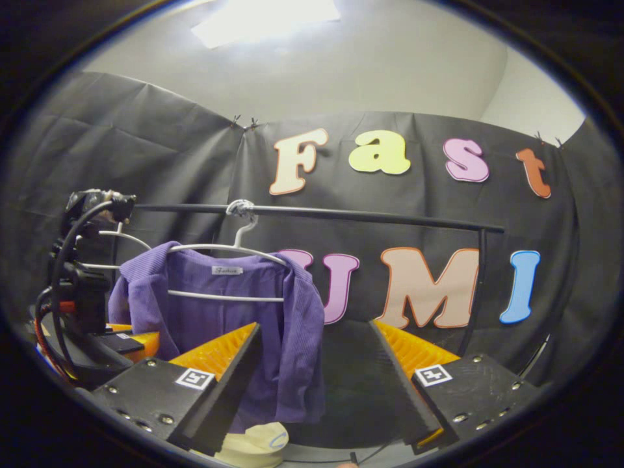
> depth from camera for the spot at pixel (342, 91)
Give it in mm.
~917 millimeters.
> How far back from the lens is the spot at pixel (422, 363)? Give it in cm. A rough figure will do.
~7 centimeters.
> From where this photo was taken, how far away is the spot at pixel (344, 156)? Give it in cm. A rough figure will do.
~83 centimeters.
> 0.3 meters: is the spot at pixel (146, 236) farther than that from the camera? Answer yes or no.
Yes.
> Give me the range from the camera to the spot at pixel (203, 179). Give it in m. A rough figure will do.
~0.87 meters.
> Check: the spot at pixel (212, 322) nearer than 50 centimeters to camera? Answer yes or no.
Yes.
